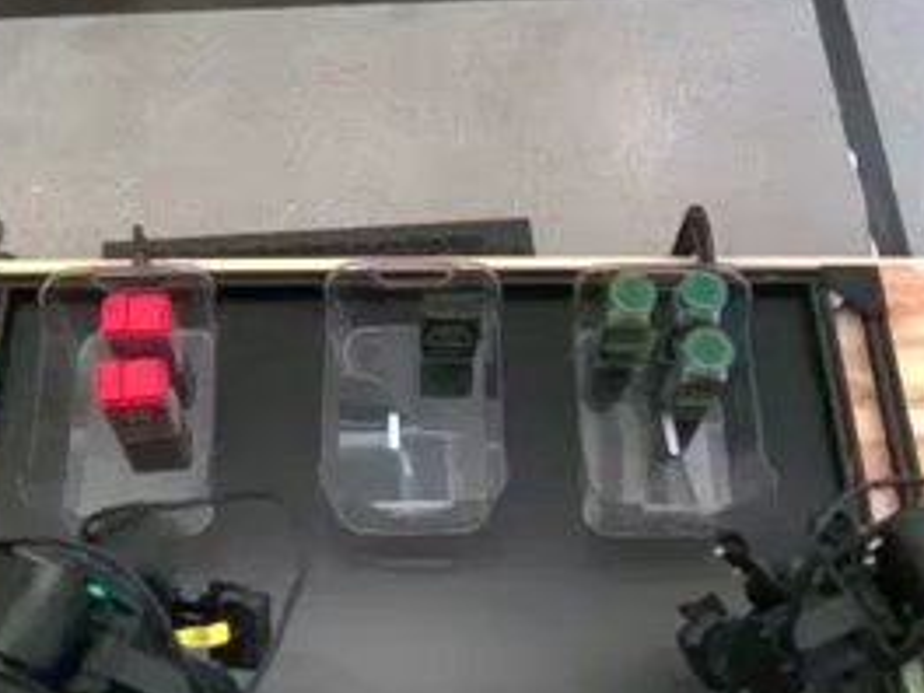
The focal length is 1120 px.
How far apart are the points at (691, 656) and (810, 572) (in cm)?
10.6
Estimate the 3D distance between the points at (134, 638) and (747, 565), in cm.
42.6
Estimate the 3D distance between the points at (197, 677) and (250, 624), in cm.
9.9
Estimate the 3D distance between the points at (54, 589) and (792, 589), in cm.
50.7
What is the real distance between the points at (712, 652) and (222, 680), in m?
0.359
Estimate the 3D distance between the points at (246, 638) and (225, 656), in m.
0.021
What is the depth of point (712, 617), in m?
0.825
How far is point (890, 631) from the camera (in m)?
0.707
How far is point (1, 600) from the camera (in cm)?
63.8
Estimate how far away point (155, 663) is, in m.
0.677
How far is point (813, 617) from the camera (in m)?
0.723
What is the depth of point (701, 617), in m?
0.829
